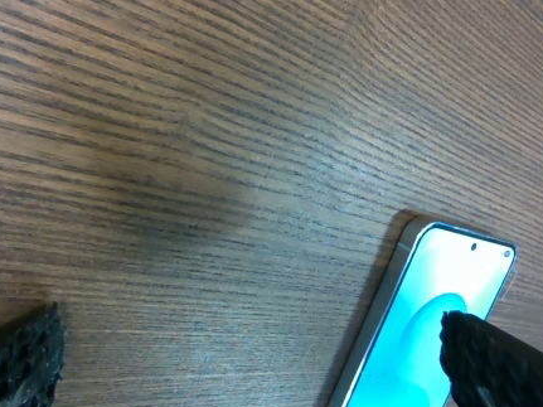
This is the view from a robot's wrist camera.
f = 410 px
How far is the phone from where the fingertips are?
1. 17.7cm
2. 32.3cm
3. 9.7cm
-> 3.
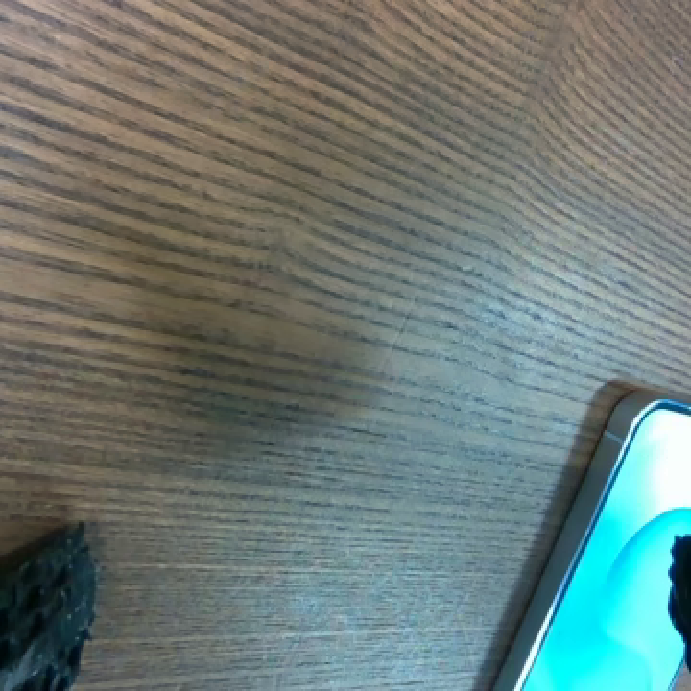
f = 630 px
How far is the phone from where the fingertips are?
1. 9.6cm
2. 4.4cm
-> 1.
